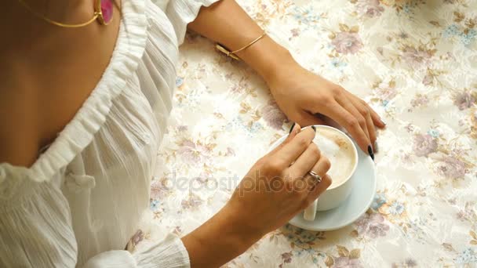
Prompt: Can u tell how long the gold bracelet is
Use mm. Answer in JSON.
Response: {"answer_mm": 66}

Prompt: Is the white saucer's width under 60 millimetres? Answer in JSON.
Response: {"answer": false}

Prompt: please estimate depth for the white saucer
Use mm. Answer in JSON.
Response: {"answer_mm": 910}

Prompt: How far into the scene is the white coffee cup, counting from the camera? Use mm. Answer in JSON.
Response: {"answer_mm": 906}

